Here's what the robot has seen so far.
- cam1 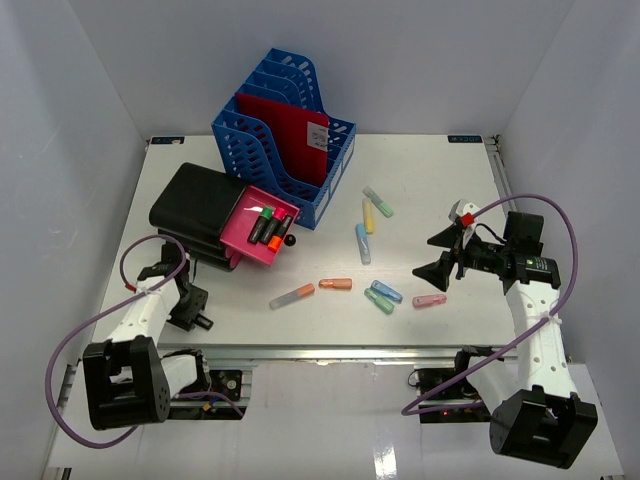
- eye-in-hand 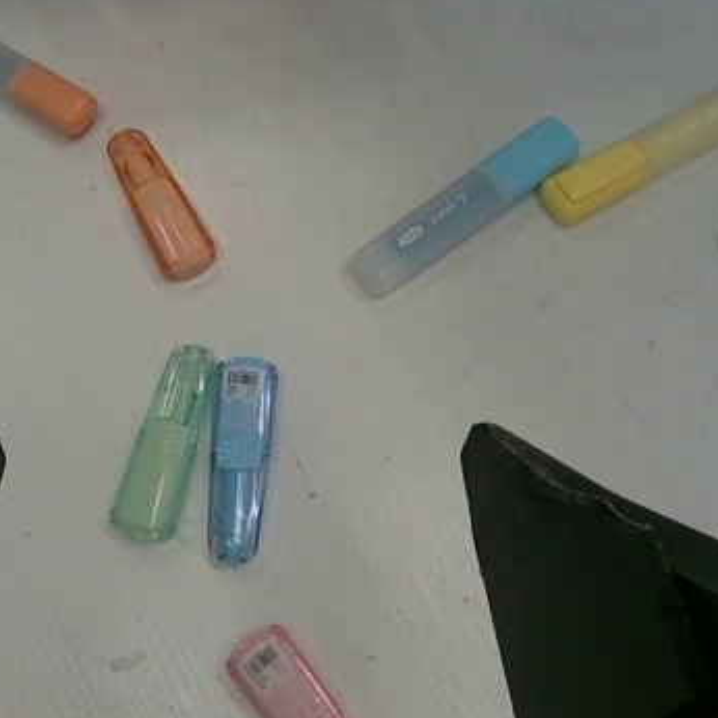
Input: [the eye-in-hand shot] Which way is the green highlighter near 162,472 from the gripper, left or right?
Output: left
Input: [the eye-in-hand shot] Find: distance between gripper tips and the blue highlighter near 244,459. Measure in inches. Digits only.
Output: 7.2
